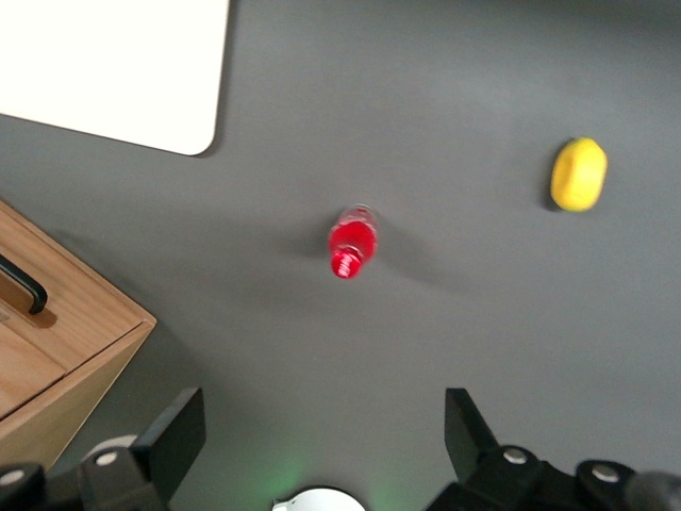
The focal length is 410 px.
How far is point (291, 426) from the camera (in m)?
0.663
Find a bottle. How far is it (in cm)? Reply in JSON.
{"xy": [353, 236], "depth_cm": 41.3}
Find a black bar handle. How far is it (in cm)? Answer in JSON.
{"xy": [7, 266], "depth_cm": 47.5}
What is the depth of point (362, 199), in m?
0.549
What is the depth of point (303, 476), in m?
0.689
